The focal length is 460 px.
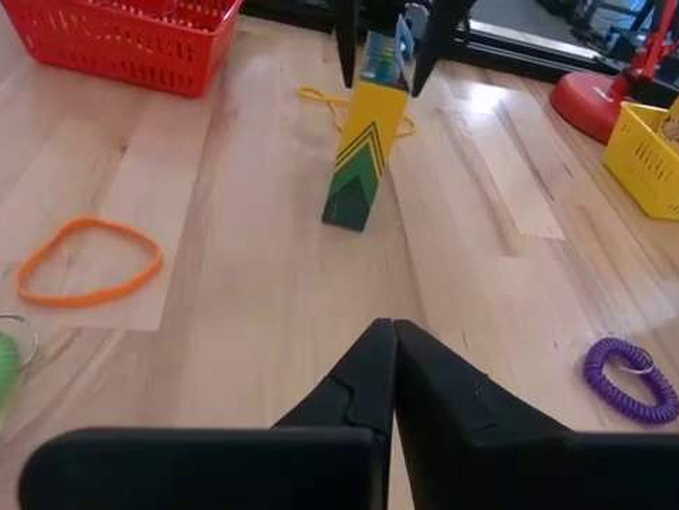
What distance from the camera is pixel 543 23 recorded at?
3.389 metres

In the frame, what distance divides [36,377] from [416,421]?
17.7 cm

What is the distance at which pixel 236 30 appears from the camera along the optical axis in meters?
0.469

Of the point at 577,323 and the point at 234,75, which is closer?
the point at 577,323

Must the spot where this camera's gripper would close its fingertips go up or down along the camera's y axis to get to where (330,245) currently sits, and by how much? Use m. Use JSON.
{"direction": "up", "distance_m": 0.025}

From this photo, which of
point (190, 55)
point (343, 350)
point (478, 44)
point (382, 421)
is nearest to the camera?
point (382, 421)

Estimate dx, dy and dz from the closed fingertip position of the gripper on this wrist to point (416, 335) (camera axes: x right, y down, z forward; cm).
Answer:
(0.2, -0.2, -1.4)

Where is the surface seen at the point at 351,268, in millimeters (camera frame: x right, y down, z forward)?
(7, 8, 272)

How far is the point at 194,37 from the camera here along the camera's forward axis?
1.050 feet

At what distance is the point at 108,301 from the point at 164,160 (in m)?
0.116

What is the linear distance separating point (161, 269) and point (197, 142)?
0.391 feet

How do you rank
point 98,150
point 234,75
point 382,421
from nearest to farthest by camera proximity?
point 382,421 → point 98,150 → point 234,75

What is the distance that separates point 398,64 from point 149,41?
18.9 centimetres

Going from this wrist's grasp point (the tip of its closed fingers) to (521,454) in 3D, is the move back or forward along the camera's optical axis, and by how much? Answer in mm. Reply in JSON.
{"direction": "back", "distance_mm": 67}

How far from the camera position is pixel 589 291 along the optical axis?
307 millimetres

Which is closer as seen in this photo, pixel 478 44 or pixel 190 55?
pixel 190 55

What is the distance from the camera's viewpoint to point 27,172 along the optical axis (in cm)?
26.8

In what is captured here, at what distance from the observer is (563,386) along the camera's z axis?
0.805ft

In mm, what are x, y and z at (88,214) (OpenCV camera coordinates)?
(-138, -22, 256)

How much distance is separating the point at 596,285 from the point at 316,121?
248 millimetres

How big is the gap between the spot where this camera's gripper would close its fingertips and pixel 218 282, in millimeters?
156

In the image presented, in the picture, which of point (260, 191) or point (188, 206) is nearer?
point (188, 206)

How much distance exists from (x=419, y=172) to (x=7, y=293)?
0.275m

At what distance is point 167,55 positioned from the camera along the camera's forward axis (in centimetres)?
33.3

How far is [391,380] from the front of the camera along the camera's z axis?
7.3 cm

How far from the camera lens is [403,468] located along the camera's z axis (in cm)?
19.6

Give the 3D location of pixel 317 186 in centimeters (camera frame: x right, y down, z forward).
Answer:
(-1.5, -4.7, 32.0)
